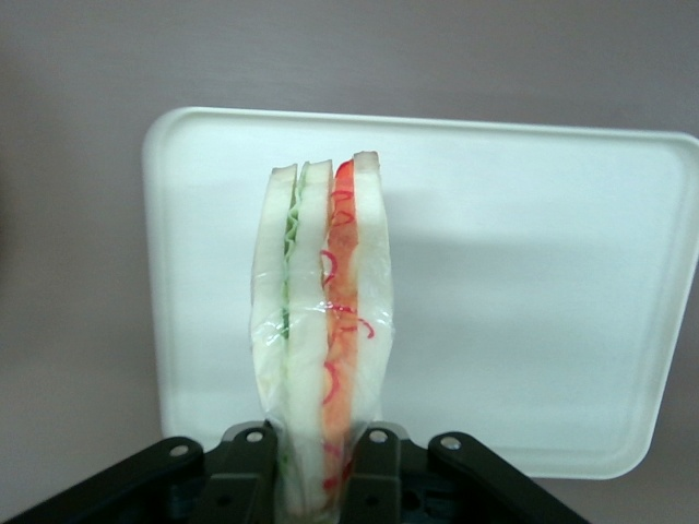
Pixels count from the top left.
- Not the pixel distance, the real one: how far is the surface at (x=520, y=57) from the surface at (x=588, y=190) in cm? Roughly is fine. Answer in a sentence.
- My estimate is 10 cm.
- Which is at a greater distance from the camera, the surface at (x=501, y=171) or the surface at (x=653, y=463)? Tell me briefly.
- The surface at (x=653, y=463), by depth.
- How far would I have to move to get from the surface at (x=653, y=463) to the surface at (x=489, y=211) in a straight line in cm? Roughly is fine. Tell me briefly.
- 25 cm or so.
